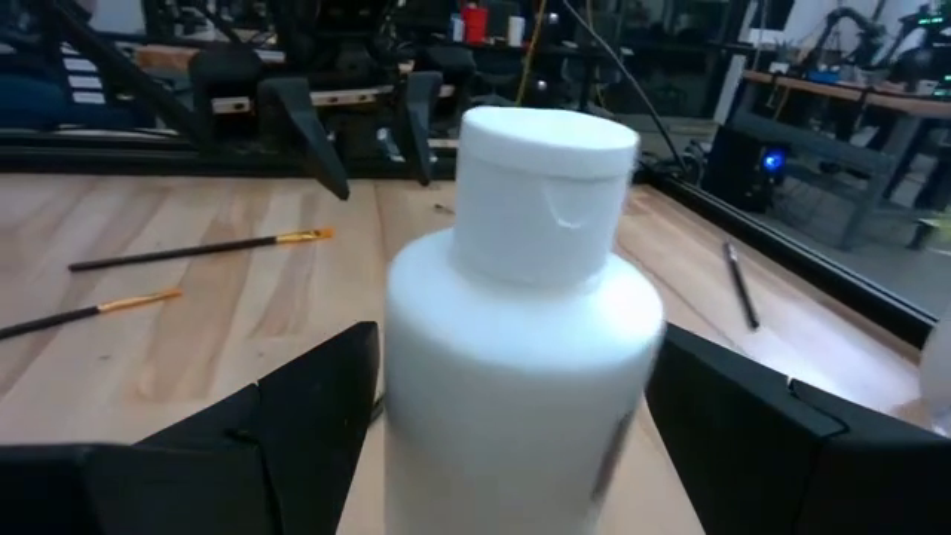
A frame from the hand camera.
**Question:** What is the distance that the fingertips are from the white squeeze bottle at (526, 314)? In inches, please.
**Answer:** 1.5 inches

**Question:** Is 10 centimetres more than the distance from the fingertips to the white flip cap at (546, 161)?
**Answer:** yep

